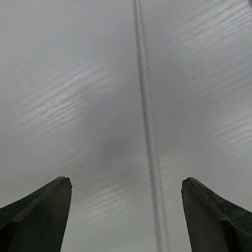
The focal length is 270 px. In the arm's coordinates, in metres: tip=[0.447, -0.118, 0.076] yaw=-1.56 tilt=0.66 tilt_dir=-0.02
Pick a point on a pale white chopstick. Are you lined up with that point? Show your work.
Pale white chopstick: at (148, 119)
Going straight down, the gripper lands at: (127, 155)
Error right in the image ~ 0.016 m
Error up in the image ~ 0.028 m
Image right, in the arm's axes = (cos(yaw), sin(yaw)) = (cos(-1.56), sin(-1.56)) = (0.011, -1.000)
Image up, in the arm's axes = (-sin(yaw), cos(yaw)) = (1.000, 0.011)
Move = error right * image right + error up * image up = 0.016 * (0.011, -1.000) + 0.028 * (1.000, 0.011) = (0.028, -0.016) m
Target = tip + move = (0.447, -0.118) + (0.028, -0.016) = (0.475, -0.134) m
Distance to move = sqrt(0.028**2 + (-0.016)**2) = 0.032 m
Lined up (within 0.02 m)? 0.032 >= 0.02, so no
